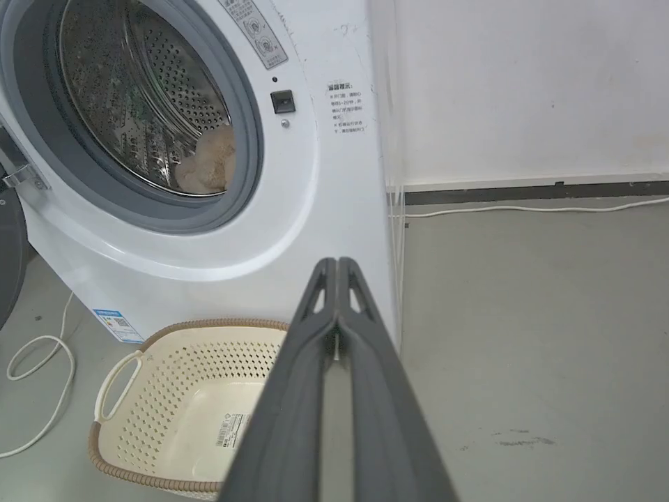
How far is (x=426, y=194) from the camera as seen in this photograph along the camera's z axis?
37.58 inches

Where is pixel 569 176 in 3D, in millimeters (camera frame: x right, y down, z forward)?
(583, -185, 847)

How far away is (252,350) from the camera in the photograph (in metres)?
0.60

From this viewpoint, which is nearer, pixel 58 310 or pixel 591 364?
pixel 591 364

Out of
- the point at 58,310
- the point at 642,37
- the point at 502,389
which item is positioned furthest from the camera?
the point at 58,310

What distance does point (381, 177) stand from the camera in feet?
1.19

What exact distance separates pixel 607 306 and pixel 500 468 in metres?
0.38

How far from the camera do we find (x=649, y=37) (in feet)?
2.13

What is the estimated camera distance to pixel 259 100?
35.3 cm

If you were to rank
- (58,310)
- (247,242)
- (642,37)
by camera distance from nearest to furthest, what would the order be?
1. (247,242)
2. (642,37)
3. (58,310)

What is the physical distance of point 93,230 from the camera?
53.7cm

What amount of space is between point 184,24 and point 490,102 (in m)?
0.70

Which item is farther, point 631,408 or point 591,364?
point 591,364

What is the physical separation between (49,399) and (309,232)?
2.340 feet

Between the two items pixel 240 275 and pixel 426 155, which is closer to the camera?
pixel 240 275

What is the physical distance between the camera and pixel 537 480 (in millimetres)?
465

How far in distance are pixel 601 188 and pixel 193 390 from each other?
1.04 meters

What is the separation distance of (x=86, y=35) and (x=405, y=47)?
23.26 inches

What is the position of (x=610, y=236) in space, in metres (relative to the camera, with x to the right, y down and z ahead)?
(0.624, -0.032, 0.770)

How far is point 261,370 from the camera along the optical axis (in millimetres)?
624

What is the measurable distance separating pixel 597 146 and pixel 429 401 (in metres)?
0.71

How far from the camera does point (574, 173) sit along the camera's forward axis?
2.772ft

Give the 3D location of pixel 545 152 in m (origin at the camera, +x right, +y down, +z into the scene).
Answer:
(0.510, -0.239, 0.828)
